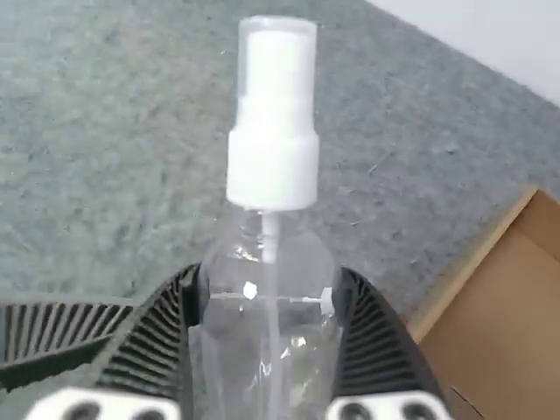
depth reading for the cardboard box located at (511, 306) (cm) = 32.3
viewer distance to the spot at pixel (203, 293) (cm) = 11.9
depth of the spot at pixel (141, 207) (cm) = 32.5
the spot at pixel (248, 325) depth value (cm) = 11.8
proximity winner the spot at pixel (244, 188) vs the spot at pixel (464, 343) = spot at pixel (244, 188)
range to the spot at pixel (542, 211) (cm) = 33.6
the spot at pixel (508, 90) distance to camera (cm) = 47.2
